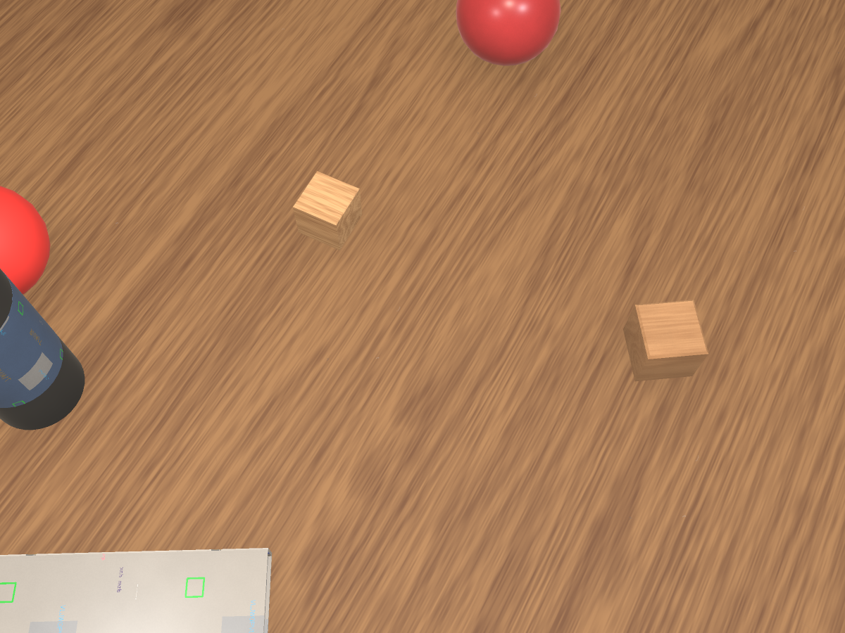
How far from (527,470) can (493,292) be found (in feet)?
0.425

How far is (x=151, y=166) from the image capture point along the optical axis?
650 millimetres

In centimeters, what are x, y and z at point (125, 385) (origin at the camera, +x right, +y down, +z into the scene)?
(-19.6, 4.6, 56.9)

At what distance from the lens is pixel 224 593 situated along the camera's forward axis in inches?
19.46

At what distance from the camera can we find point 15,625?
0.486 metres

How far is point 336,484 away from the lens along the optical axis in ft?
1.772

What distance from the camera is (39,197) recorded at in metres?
0.636

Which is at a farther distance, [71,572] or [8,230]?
[8,230]

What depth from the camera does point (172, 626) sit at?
0.486m

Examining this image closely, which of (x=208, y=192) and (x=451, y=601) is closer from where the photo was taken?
(x=451, y=601)

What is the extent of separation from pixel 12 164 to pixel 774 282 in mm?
567

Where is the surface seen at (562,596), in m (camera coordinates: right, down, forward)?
(0.083, 0.167, 0.510)

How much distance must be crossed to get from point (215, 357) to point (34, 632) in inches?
7.66

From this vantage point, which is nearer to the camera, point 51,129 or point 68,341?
point 68,341

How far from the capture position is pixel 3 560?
0.502m

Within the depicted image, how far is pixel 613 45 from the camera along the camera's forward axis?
70.9 cm

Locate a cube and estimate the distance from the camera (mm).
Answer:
[328, 210], 592 mm

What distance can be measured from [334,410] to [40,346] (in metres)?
0.182
